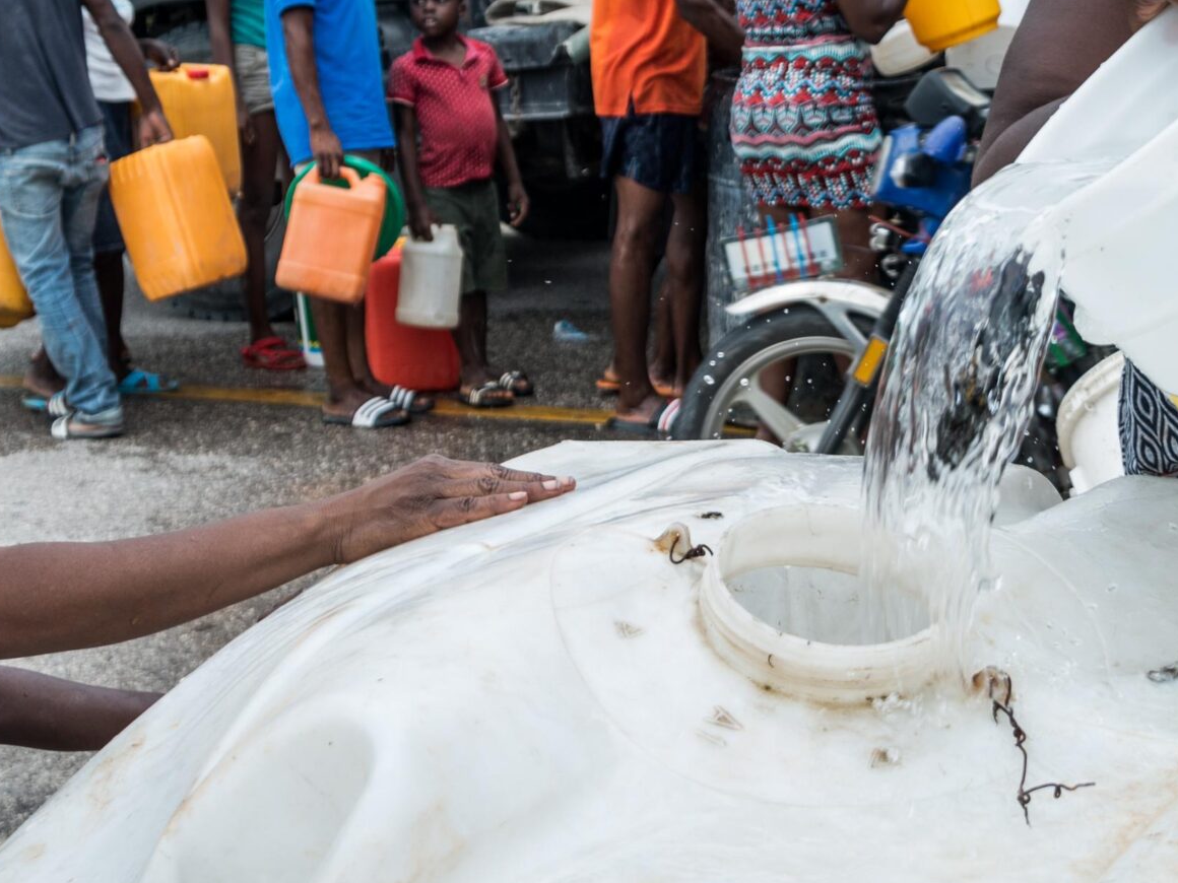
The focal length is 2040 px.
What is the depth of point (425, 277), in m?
6.29
